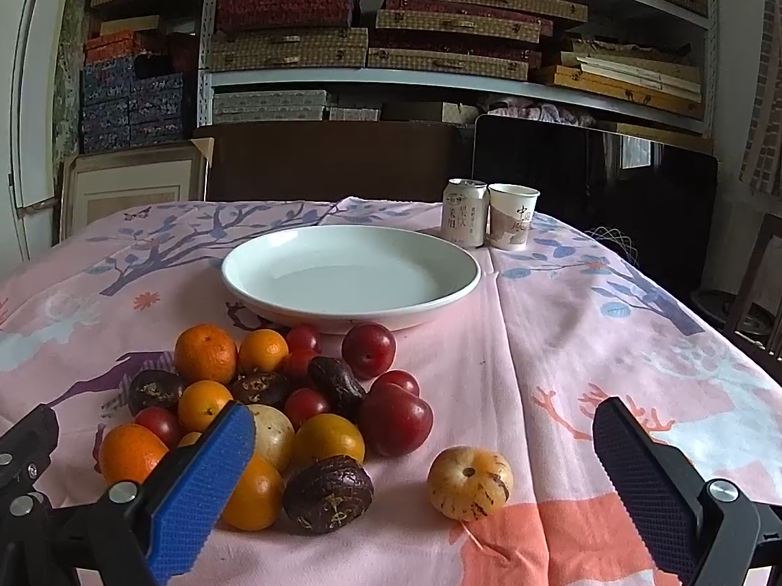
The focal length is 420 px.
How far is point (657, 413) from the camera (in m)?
0.259
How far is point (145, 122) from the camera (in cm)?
121.5
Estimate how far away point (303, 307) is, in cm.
37.1
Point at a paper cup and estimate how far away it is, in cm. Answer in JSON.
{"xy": [512, 202], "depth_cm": 55.0}
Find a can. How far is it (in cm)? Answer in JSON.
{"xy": [466, 196], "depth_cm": 55.4}
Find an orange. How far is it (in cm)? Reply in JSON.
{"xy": [204, 348], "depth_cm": 24.6}
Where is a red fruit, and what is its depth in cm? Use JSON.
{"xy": [368, 350], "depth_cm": 28.2}
